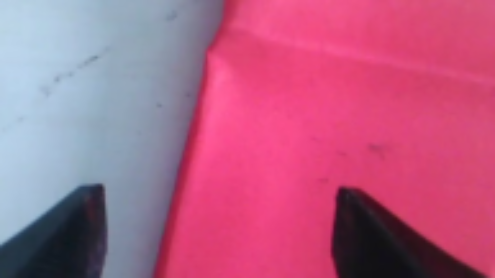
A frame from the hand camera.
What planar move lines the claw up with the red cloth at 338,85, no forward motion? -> Right by 5.0 centimeters, up by 1.1 centimeters.
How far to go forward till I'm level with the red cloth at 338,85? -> 8.2 centimeters.
